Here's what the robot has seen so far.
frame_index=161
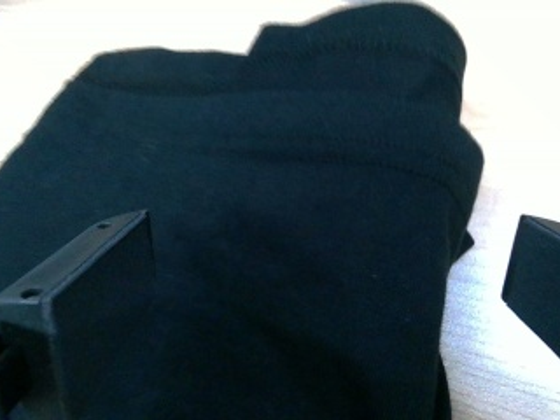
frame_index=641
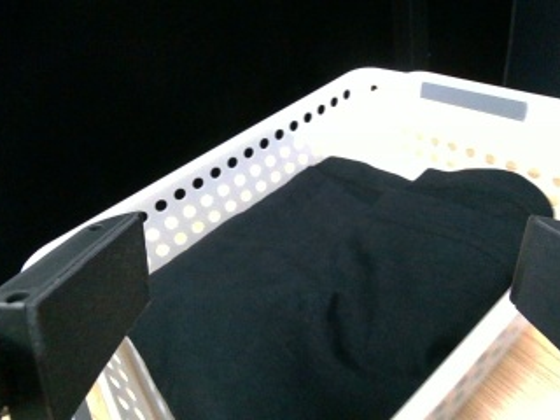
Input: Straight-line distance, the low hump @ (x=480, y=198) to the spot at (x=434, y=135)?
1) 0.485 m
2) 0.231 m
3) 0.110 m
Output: 3) 0.110 m
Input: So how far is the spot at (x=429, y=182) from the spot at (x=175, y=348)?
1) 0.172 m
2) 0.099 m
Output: 1) 0.172 m
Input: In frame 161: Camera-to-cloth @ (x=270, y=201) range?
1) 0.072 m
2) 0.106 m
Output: 2) 0.106 m
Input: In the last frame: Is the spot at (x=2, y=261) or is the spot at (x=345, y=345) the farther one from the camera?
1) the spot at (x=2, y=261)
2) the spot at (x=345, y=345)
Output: 1) the spot at (x=2, y=261)
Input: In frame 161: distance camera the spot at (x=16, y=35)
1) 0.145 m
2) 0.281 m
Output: 2) 0.281 m
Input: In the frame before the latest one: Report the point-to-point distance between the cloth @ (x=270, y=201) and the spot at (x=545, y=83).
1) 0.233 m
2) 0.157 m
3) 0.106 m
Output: 2) 0.157 m
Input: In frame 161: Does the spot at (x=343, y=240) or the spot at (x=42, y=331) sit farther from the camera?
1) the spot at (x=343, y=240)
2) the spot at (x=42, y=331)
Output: 1) the spot at (x=343, y=240)
